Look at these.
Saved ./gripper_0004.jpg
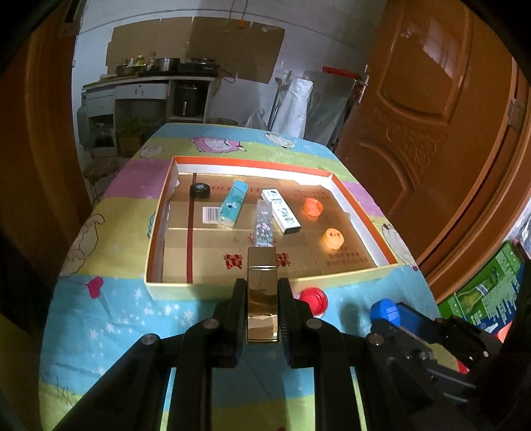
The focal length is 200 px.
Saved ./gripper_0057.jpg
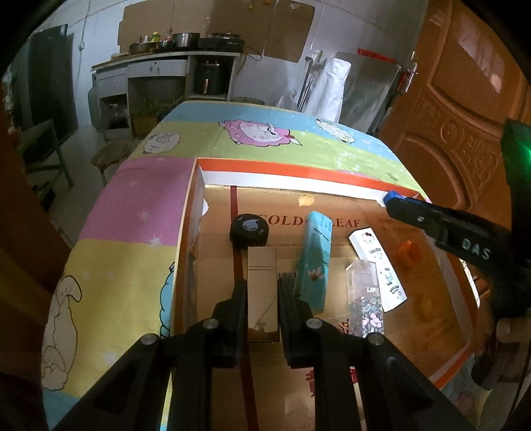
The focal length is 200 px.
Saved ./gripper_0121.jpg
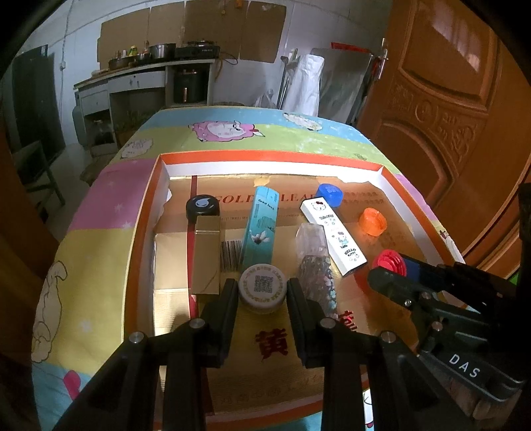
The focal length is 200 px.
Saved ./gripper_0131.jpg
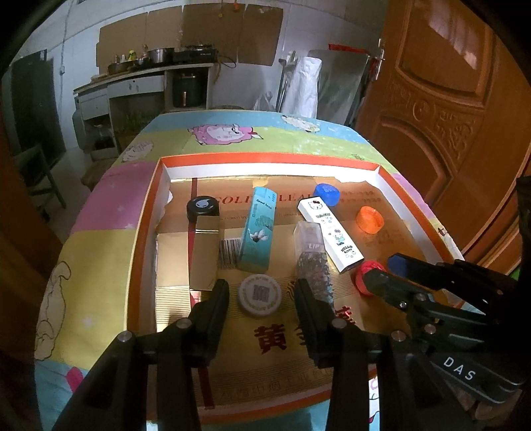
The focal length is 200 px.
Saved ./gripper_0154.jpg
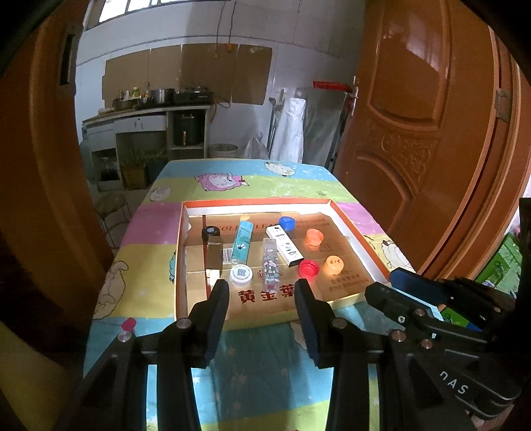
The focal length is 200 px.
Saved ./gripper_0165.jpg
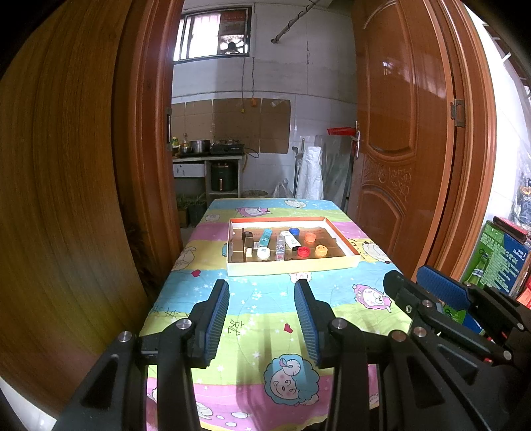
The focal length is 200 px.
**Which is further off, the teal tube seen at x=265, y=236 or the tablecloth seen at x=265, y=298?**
the teal tube

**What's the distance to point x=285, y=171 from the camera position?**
92.5 inches

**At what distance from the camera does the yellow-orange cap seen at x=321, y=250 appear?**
18.9 inches

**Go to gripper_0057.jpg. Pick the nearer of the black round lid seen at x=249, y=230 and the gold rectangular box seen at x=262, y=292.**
the gold rectangular box

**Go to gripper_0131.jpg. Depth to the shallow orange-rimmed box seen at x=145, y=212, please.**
5.6 inches

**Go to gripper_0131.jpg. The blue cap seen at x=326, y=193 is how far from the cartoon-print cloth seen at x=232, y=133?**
8.7 inches

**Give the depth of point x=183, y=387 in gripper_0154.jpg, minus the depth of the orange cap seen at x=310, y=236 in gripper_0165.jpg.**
-19.3 inches

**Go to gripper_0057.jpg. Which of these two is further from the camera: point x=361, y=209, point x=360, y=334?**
point x=361, y=209

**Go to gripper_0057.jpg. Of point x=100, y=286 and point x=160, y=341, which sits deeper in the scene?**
point x=100, y=286

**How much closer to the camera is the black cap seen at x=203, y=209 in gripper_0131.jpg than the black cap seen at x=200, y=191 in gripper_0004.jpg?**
3.8 inches

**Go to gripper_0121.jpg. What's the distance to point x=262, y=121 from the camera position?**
14.7 inches

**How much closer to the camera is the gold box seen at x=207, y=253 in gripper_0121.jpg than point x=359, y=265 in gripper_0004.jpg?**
5.1 inches

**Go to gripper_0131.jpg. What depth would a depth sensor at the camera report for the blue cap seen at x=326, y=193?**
8.3 inches

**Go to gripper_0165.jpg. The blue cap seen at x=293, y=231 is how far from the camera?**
22.5 inches

